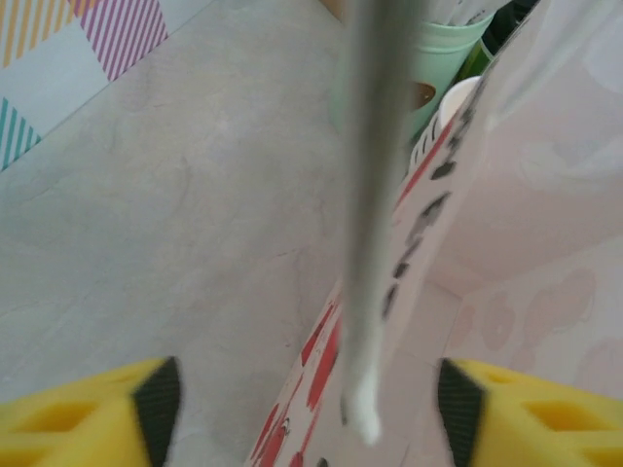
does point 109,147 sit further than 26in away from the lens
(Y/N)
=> N
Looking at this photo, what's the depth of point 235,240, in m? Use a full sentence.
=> Looking through the camera, point 235,240 is about 0.351m away.
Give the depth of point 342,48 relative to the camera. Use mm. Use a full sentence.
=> In this image, the depth of point 342,48 is roughly 453mm.
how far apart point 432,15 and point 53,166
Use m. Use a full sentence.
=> Taking depth into account, point 432,15 and point 53,166 are 0.349m apart.
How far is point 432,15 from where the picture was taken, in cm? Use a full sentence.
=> In camera coordinates, point 432,15 has a depth of 25.0cm.
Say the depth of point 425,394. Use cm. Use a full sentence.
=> In camera coordinates, point 425,394 has a depth of 32.2cm.
